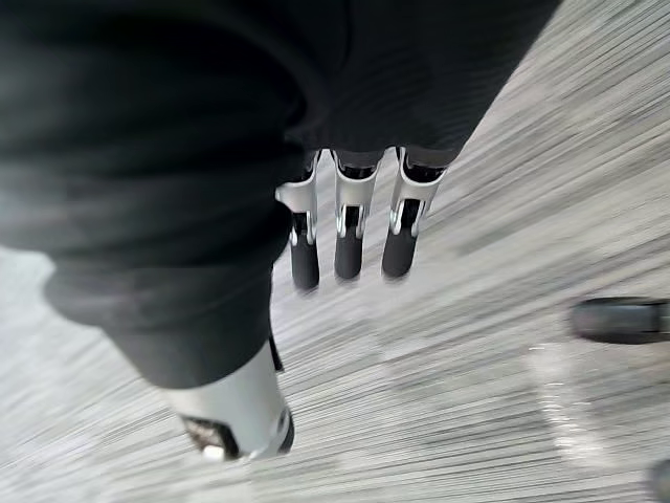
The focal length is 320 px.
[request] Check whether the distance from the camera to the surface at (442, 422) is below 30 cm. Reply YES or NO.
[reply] NO
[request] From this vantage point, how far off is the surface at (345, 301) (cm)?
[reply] 77.1 cm
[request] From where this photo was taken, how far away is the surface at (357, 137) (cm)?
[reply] 8.1 cm
